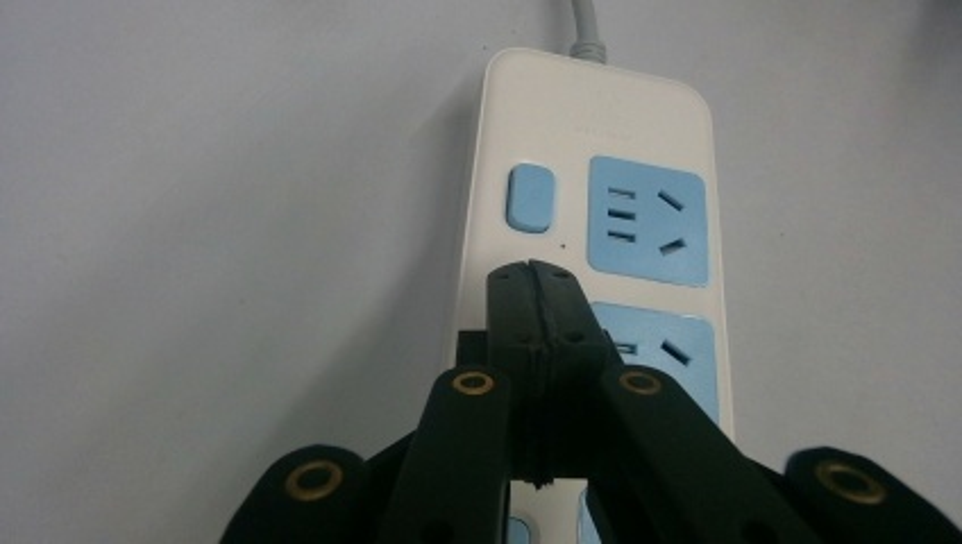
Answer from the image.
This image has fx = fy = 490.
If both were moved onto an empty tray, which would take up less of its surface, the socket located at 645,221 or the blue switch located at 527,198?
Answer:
the blue switch
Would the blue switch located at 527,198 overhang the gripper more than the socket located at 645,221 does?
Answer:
no
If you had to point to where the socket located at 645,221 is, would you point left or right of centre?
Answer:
right
